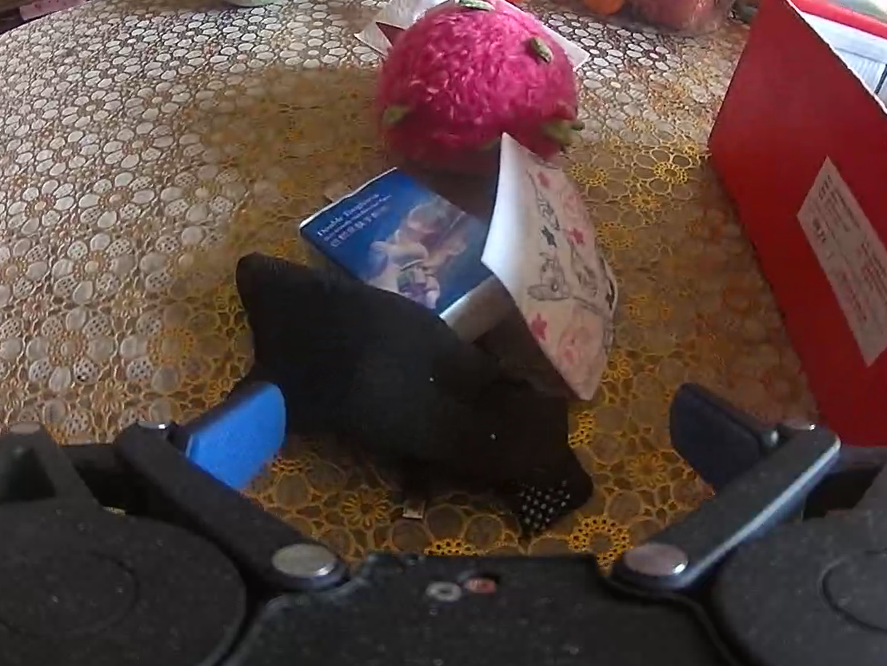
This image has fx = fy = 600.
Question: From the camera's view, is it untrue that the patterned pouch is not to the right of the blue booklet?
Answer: yes

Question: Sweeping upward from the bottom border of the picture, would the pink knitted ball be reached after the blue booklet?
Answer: yes

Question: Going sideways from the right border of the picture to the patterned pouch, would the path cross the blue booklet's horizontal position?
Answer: no

